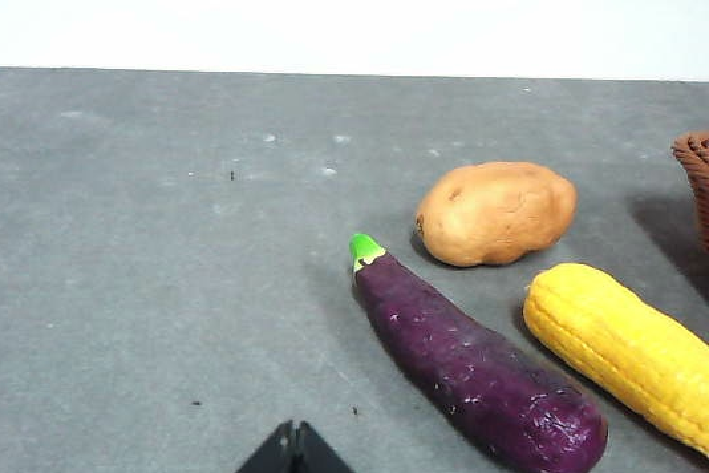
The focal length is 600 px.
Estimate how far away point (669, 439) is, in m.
0.265
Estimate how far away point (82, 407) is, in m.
0.269
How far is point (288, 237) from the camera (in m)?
0.395
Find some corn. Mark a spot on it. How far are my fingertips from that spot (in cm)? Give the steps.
Where the fingertips would meet: at (293, 442), depth ≈ 13.3 cm
Corn: at (623, 348), depth ≈ 26.6 cm
Ahead = object depth - fingertip depth = 26.6 - 13.3 = 13.3 cm
Right of the fingertips ≈ 14.5 cm
Down from the fingertips ≈ -1.4 cm
Distance = √(ahead² + right² + down²) = √(13.3² + 14.5² + (-1.4)²) = 19.7 cm
